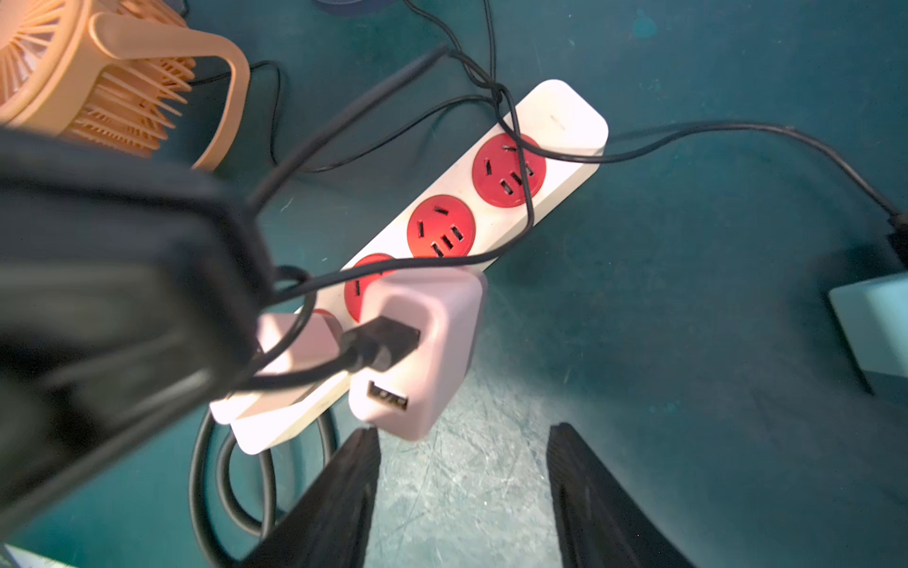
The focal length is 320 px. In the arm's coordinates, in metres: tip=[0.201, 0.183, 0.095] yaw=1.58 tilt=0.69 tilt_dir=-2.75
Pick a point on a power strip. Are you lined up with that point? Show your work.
Power strip: at (559, 119)
Spot straight below the gripper: (508, 395)
Gap right in the image ≈ 0.031 m
Gap up in the image ≈ 0.134 m
Image right, in the arm's axes = (cos(yaw), sin(yaw)) = (cos(1.58), sin(1.58)) = (-0.009, 1.000)
Image up, in the arm's axes = (-sin(yaw), cos(yaw)) = (-1.000, -0.009)
Move = gap right * image right + gap up * image up = 0.031 * (-0.009, 1.000) + 0.134 * (-1.000, -0.009) = (-0.134, 0.030) m
Goal = tip + move = (0.201, 0.183) + (-0.134, 0.030) = (0.067, 0.213) m
Distance to move = sqrt((-0.134)^2 + 0.030^2) = 0.137 m
Lined up (within 0.02 m)? 0.137 >= 0.02, so no
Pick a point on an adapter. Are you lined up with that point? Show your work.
Adapter: at (430, 298)
Spot straight below the gripper: (508, 395)
Gap right in the image ≈ -0.012 m
Gap up in the image ≈ 0.043 m
Image right, in the arm's axes = (cos(yaw), sin(yaw)) = (cos(1.58), sin(1.58)) = (-0.009, 1.000)
Image up, in the arm's axes = (-sin(yaw), cos(yaw)) = (-1.000, -0.009)
Move = gap right * image right + gap up * image up = -0.012 * (-0.009, 1.000) + 0.043 * (-1.000, -0.009) = (-0.043, -0.012) m
Goal = tip + move = (0.201, 0.183) + (-0.043, -0.012) = (0.158, 0.171) m
Distance to move = sqrt((-0.043)^2 + (-0.012)^2) = 0.045 m
Lined up (within 0.02 m)? 0.045 >= 0.02, so no
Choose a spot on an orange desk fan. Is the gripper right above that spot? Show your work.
Orange desk fan: at (96, 60)
Spot straight below the gripper: (508, 395)
Gap right in the image ≈ -0.220 m
Gap up in the image ≈ 0.171 m
Image right, in the arm's axes = (cos(yaw), sin(yaw)) = (cos(1.58), sin(1.58)) = (-0.009, 1.000)
Image up, in the arm's axes = (-sin(yaw), cos(yaw)) = (-1.000, -0.009)
Move = gap right * image right + gap up * image up = -0.220 * (-0.009, 1.000) + 0.171 * (-1.000, -0.009) = (-0.169, -0.222) m
Goal = tip + move = (0.201, 0.183) + (-0.169, -0.222) = (0.032, -0.039) m
Distance to move = sqrt((-0.169)^2 + (-0.222)^2) = 0.279 m
Lined up (within 0.02 m)? 0.279 >= 0.02, so no
